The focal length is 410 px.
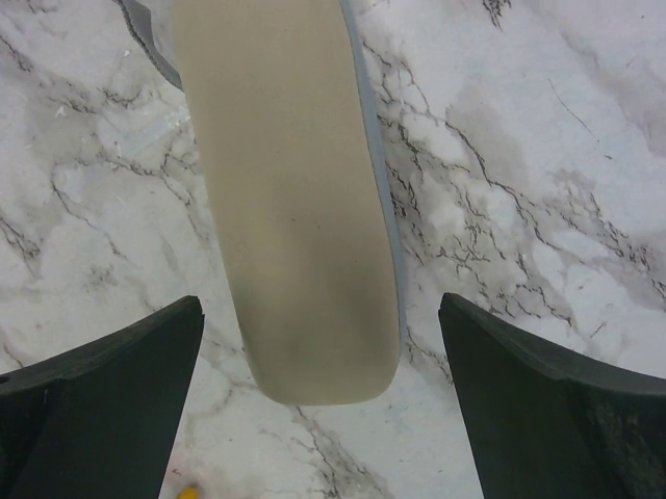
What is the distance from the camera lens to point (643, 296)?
0.676ft

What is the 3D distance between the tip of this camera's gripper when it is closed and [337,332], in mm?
22

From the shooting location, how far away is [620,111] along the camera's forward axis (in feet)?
0.609

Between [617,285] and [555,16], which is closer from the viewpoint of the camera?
[555,16]

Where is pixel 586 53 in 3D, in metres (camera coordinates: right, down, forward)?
(0.112, -0.089, 0.181)

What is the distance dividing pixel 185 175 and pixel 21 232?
100mm

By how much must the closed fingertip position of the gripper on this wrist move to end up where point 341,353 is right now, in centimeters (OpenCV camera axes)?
(0.9, 2.2, 1.8)

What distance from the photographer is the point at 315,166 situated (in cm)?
15.2

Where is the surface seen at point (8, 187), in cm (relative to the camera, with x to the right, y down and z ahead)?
(-17.3, -3.4, 21.4)

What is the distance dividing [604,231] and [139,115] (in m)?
0.236

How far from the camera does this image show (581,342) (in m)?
0.214

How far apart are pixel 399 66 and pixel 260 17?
7.1 centimetres

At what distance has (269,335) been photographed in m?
0.167

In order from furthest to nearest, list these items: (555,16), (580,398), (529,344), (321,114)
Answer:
(555,16) → (321,114) → (529,344) → (580,398)

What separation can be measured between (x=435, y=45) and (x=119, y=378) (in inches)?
7.08

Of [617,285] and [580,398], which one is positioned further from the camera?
[617,285]

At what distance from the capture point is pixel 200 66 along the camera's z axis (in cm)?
14.7

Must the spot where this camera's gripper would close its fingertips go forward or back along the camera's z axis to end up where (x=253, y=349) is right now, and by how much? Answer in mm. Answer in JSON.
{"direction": "forward", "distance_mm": 21}

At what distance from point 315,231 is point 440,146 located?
8.1 cm

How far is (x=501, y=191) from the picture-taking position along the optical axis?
198mm

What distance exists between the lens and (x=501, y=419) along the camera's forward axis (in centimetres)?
9.4

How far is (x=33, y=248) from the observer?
221 mm

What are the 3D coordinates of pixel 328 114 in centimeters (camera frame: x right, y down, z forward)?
(-0.3, -5.0, 14.8)

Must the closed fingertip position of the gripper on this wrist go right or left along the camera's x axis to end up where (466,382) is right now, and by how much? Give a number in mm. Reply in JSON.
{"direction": "right", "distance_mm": 45}

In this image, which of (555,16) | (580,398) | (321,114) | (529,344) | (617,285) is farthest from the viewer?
(617,285)

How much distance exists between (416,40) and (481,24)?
0.029 metres

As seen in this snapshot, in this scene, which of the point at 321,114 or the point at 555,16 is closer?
the point at 321,114
